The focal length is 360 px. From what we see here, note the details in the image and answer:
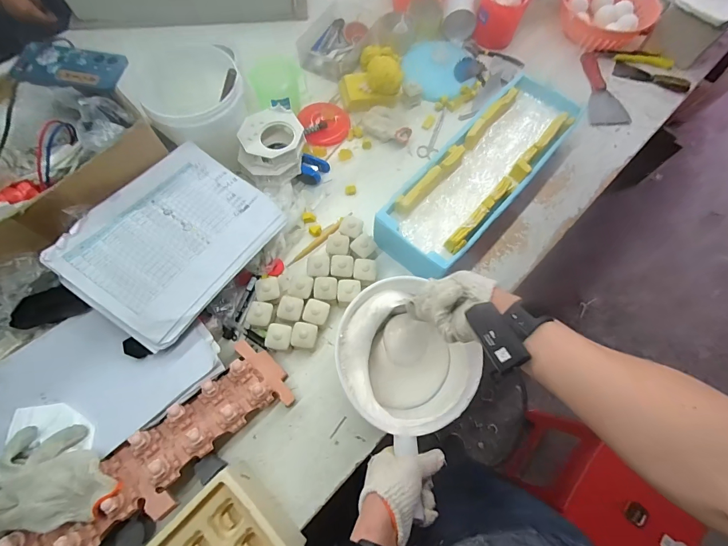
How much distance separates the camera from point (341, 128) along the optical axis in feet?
2.623

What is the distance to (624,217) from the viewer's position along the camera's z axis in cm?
152.9

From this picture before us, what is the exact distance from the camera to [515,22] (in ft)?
2.843

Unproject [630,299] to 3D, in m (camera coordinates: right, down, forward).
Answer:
(1.113, 0.109, 1.490)

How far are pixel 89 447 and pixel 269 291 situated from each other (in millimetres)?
321

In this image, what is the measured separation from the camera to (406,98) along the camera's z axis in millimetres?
823

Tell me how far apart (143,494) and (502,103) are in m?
0.895

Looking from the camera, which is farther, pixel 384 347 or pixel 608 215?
pixel 608 215

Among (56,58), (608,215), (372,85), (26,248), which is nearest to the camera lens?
(26,248)

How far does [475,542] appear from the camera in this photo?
17.86 inches

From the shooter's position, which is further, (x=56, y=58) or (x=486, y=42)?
(x=486, y=42)

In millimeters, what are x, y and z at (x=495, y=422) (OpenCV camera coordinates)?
(493, 559, 1340)

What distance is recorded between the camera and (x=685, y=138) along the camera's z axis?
1.697 meters

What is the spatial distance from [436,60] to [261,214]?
572 millimetres

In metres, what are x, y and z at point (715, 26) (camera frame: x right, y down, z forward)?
(0.778, -0.546, 0.792)

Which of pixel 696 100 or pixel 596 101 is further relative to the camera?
pixel 696 100

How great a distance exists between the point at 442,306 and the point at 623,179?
165.1 cm

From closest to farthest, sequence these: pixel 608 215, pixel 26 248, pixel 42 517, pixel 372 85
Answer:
pixel 42 517 < pixel 26 248 < pixel 372 85 < pixel 608 215

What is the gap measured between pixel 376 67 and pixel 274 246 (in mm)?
451

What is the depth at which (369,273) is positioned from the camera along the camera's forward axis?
0.641 m

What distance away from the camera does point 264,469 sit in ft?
1.847

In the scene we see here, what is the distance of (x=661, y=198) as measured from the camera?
64.78 inches

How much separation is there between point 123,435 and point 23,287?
0.866 ft
